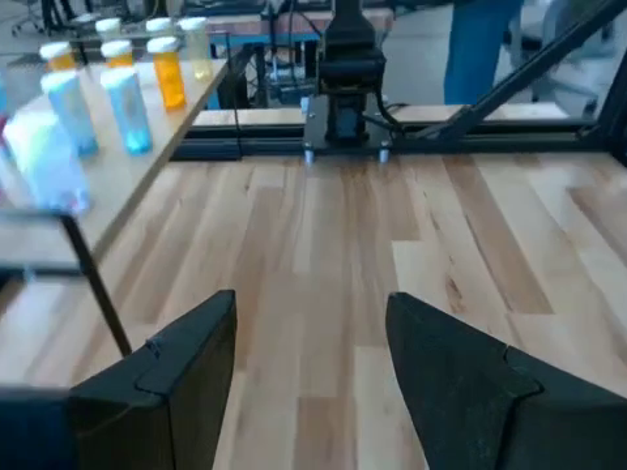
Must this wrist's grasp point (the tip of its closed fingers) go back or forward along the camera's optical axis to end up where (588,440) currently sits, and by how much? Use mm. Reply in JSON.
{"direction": "back", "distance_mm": 60}

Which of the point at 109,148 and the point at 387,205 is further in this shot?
the point at 387,205

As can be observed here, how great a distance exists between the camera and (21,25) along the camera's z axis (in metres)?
4.52

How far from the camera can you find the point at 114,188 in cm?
29.0

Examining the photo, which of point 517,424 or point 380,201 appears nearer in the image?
point 517,424

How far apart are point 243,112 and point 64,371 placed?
1.832 feet

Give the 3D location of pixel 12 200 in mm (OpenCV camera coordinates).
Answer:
(-213, -25, 282)

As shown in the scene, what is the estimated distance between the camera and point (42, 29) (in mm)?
4446

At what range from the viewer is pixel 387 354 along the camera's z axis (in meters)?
0.35

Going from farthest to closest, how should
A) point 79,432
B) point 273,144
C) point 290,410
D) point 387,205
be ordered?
point 273,144
point 387,205
point 290,410
point 79,432

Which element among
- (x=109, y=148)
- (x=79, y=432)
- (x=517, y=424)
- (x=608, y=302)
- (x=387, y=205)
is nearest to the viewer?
(x=79, y=432)

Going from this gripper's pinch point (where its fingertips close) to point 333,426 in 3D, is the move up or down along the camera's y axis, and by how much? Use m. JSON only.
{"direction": "down", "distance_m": 0.117}

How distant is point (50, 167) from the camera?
245 mm

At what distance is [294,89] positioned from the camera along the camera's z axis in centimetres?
259.0

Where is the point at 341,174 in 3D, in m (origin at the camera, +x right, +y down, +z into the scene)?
(0.038, -0.084, 0.591)

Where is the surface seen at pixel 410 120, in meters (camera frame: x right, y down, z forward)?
(0.150, -0.178, 0.675)

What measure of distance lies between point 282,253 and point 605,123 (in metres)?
0.48

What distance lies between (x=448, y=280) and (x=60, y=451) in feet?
1.37

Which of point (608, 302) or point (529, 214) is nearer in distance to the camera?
point (608, 302)

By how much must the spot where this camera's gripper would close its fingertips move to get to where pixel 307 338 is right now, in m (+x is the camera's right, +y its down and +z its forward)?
(-0.007, 0.070, 0.256)

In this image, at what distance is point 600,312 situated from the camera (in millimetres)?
385

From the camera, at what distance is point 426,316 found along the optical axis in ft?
0.30

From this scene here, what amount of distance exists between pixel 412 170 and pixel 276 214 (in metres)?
0.21

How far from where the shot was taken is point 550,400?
0.194 ft

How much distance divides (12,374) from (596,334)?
0.49 metres

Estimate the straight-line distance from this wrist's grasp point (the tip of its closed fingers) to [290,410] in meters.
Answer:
0.23

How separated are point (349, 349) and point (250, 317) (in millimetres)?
94
